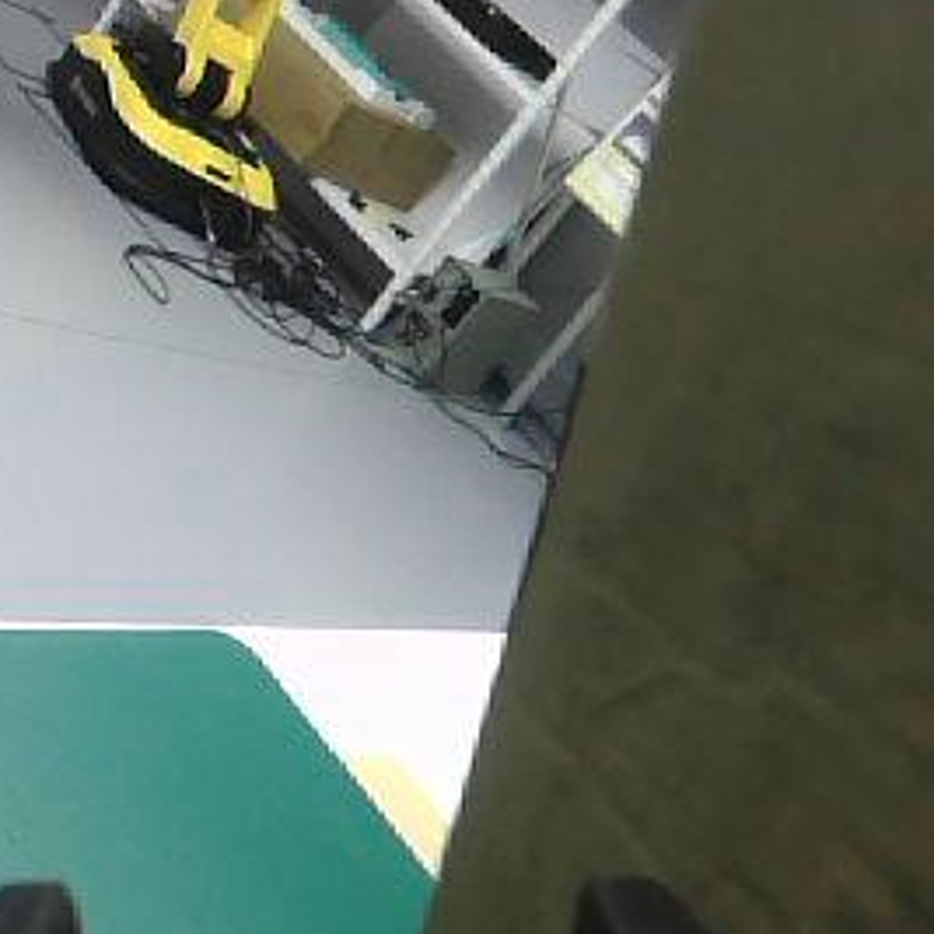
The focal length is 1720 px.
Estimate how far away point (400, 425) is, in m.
4.214
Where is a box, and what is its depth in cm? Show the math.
Location: (320, 103)
Edges: (267, 55), (421, 198)
Apparent size = sqrt((421 - 267)^2 + (198 - 55)^2) = 210 px
Actual size ≈ 58.1 cm
Distance = focal length * actual size / apparent size = 1720 * 58.1 / 210 = 475.9 cm
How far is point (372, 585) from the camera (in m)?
3.385
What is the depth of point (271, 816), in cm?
96.3
